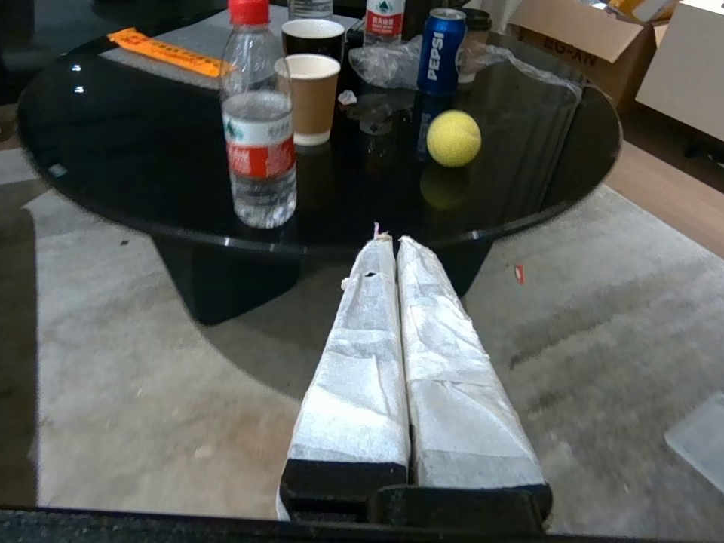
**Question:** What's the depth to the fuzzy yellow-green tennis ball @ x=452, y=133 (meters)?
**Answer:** 0.579 m from the camera.

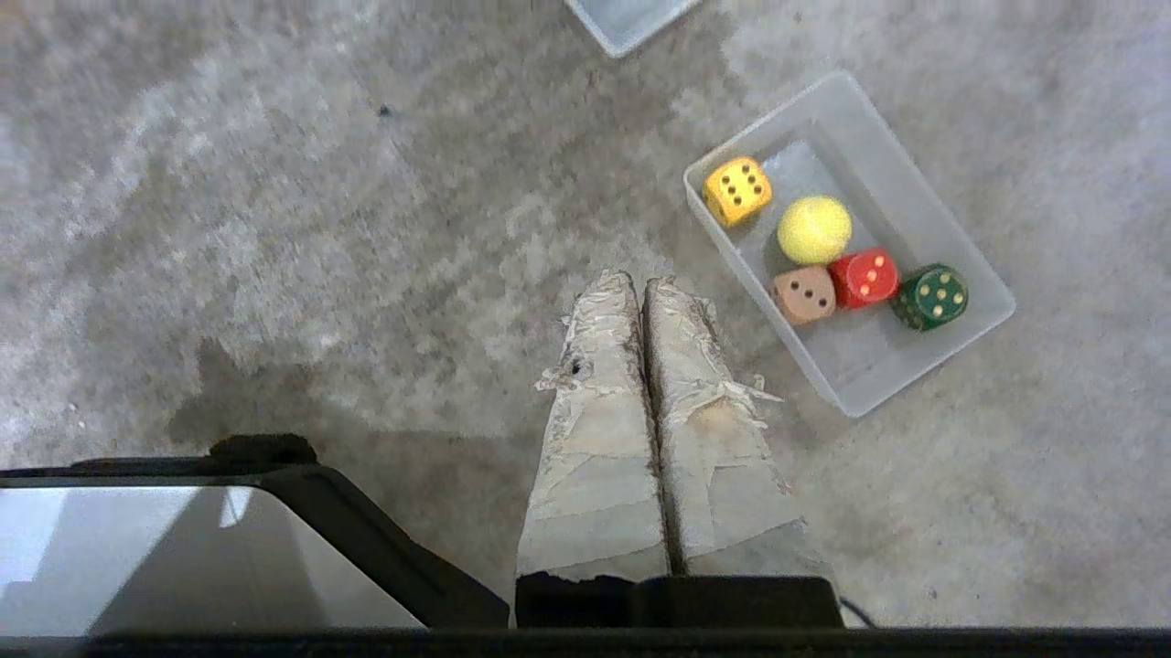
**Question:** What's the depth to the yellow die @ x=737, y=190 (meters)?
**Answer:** 0.544 m from the camera.

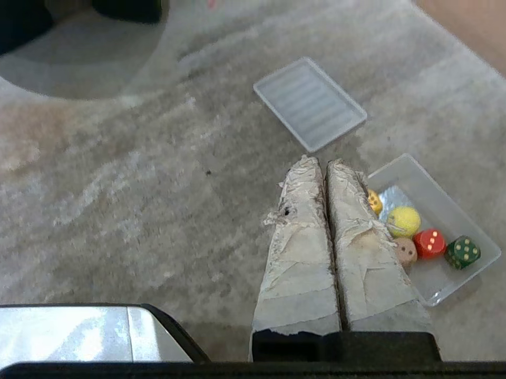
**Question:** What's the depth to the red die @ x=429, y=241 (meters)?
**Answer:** 0.653 m from the camera.

